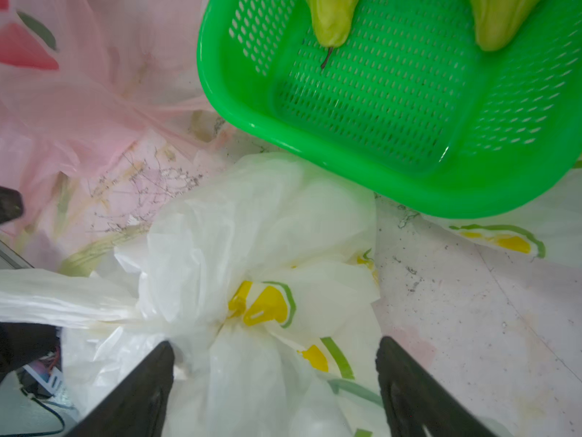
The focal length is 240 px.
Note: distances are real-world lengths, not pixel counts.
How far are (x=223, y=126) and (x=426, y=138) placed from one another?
221 mm

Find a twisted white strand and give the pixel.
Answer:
(40, 298)

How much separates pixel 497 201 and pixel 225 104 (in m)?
0.195

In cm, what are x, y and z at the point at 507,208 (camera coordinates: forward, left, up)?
(16.0, -13.1, 0.6)

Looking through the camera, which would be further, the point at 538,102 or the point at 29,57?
the point at 29,57

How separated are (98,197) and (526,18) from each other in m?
0.492

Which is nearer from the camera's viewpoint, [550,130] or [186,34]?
[550,130]

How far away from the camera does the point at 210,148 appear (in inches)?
11.43

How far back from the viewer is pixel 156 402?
0.264 ft

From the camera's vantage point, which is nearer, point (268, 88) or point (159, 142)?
point (268, 88)

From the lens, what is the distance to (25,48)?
203 millimetres

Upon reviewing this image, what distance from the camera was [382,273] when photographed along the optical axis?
26.3 centimetres

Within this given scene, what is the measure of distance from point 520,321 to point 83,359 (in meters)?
0.338

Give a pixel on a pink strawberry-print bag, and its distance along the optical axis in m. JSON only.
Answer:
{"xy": [77, 110], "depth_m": 0.232}

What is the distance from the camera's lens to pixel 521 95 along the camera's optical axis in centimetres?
19.6

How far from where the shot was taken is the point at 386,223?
26.2 cm

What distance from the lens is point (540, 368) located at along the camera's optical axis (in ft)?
0.800

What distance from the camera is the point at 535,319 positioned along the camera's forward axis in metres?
0.244

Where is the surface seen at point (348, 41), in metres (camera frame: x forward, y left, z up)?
(0.262, -0.060, 0.175)
